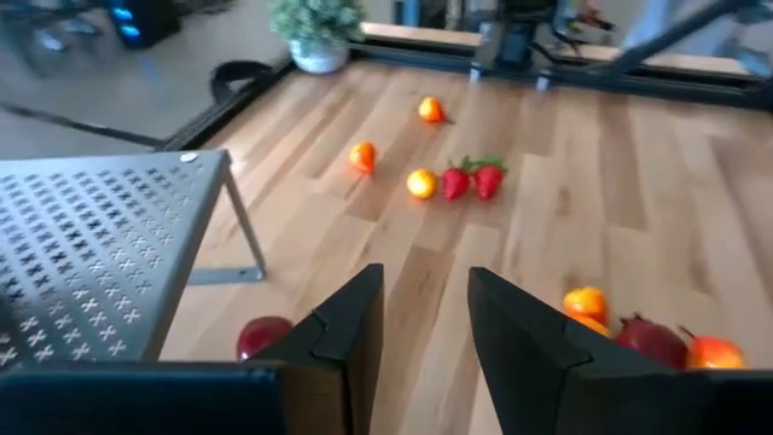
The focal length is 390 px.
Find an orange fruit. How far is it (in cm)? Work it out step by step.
Location: (583, 300)
Opposite edges: (584, 316), (591, 286)
Apparent size = sqrt((591 - 584)^2 + (316 - 286)^2) = 31 px
True size ≈ 2.5 cm
Depth = focal length * true size / apparent size = 390 * 2.5 / 31 = 31.5 cm
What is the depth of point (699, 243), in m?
0.382
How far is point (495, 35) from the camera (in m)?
0.688
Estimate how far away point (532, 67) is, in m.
0.621
